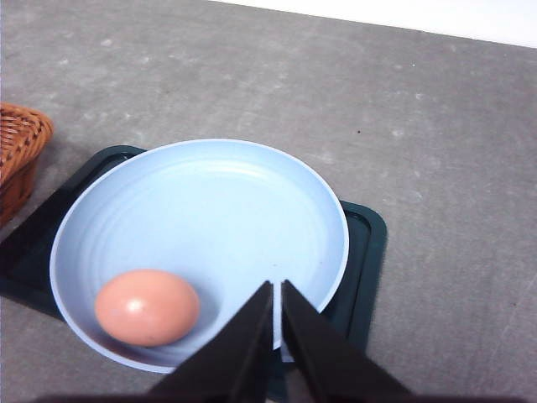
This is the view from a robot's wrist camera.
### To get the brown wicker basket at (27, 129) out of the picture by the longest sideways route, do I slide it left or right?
right

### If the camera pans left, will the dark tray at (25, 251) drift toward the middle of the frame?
yes

